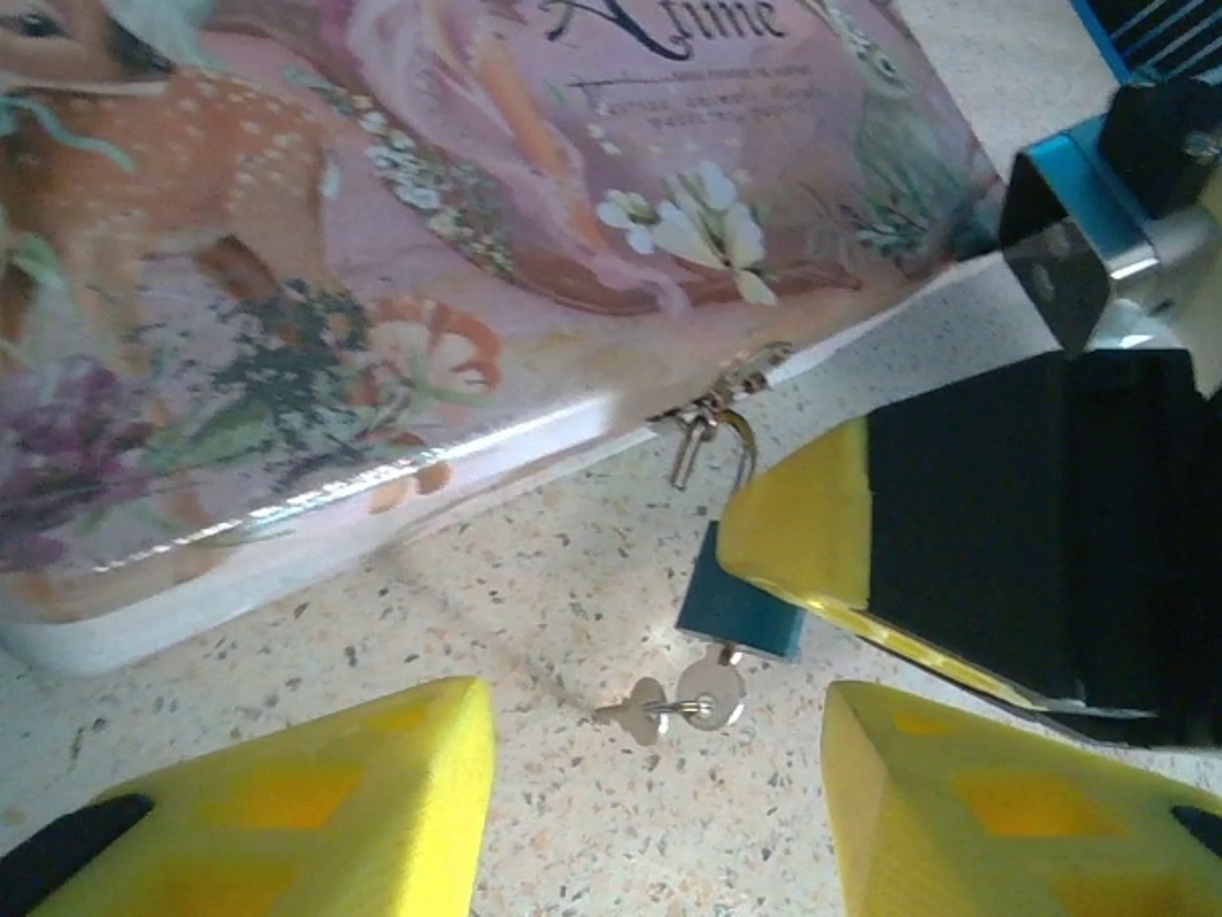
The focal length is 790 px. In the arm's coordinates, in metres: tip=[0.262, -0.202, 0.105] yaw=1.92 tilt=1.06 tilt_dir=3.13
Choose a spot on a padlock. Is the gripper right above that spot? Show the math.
Padlock: at (738, 615)
Going straight down, the gripper lands at: (626, 726)
Gap right in the picture ≈ 0.043 m
Gap up in the picture ≈ 0.027 m
Picture right, in the arm's axes = (cos(yaw), sin(yaw)) = (cos(1.92), sin(1.92)) = (-0.342, 0.940)
Picture up, in the arm's axes = (-sin(yaw), cos(yaw)) = (-0.940, -0.342)
Move = gap right * picture right + gap up * picture up = 0.043 * (-0.342, 0.940) + 0.027 * (-0.940, -0.342) = (-0.040, 0.031) m
Goal = tip + move = (0.262, -0.202) + (-0.040, 0.031) = (0.222, -0.171) m
Length of the move = sqrt((-0.040)^2 + 0.031^2) = 0.051 m
Lined up (within 0.02 m)? 0.051 >= 0.02, so no
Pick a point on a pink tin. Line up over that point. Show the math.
Pink tin: at (404, 249)
Going straight down, the gripper lands at: (626, 726)
Gap right in the picture ≈ -0.037 m
Gap up in the picture ≈ 0.060 m
Picture right, in the arm's axes = (cos(yaw), sin(yaw)) = (cos(1.92), sin(1.92)) = (-0.342, 0.940)
Picture up, in the arm's axes = (-sin(yaw), cos(yaw)) = (-0.940, -0.342)
Move = gap right * picture right + gap up * picture up = -0.037 * (-0.342, 0.940) + 0.060 * (-0.940, -0.342) = (-0.044, -0.055) m
Goal = tip + move = (0.262, -0.202) + (-0.044, -0.055) = (0.218, -0.257) m
Length of the move = sqrt((-0.044)^2 + (-0.055)^2) = 0.070 m
Lined up already (within 0.02 m)? 0.070 >= 0.02, so no
